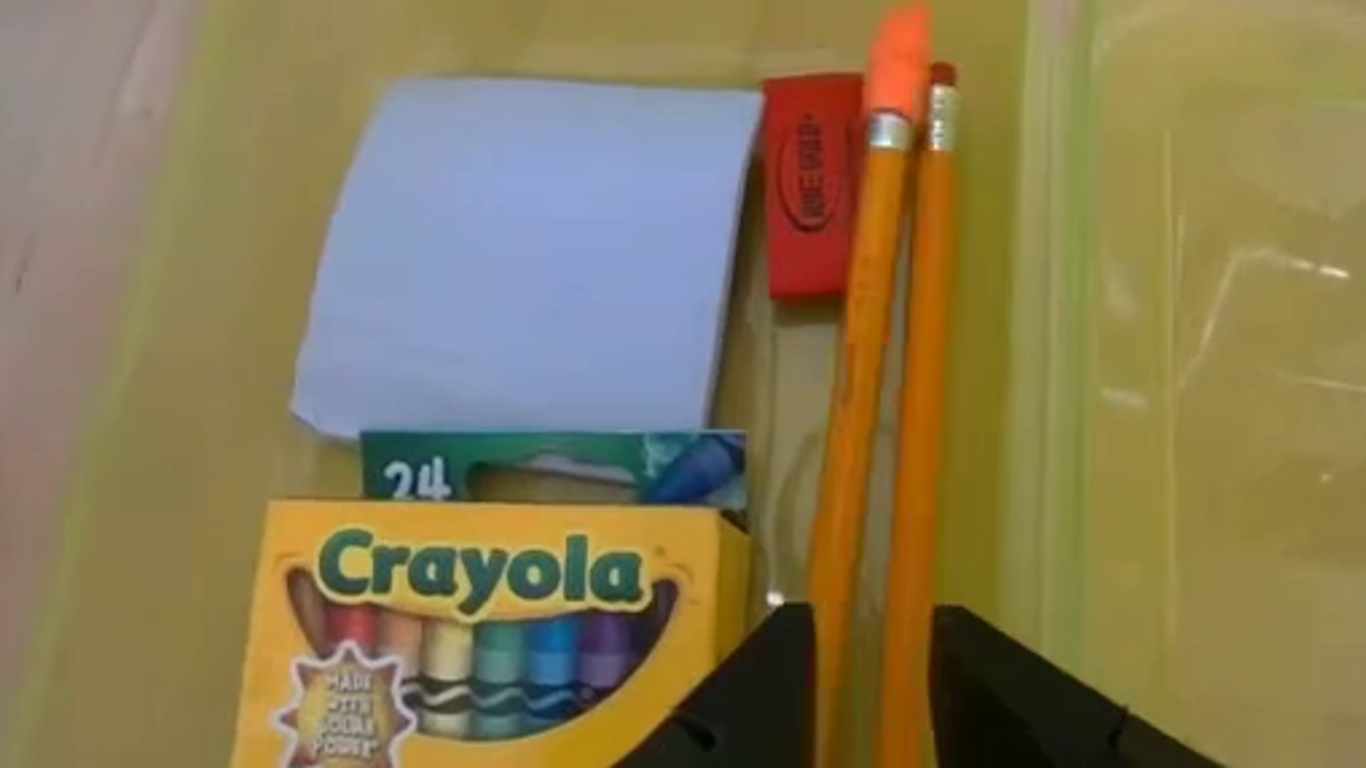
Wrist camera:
Which is closer to the camera if you compare the crayon box at <484, 659> and the pale blue notepad at <530, 248>?
Answer:
the crayon box
Could you tell me the width of the red eraser at <811, 183>?
Answer:
0.7 inches
Quick check: how far is the red eraser at <811, 183> from the pale blue notepad at <530, 248>?
Answer:
2.1 inches
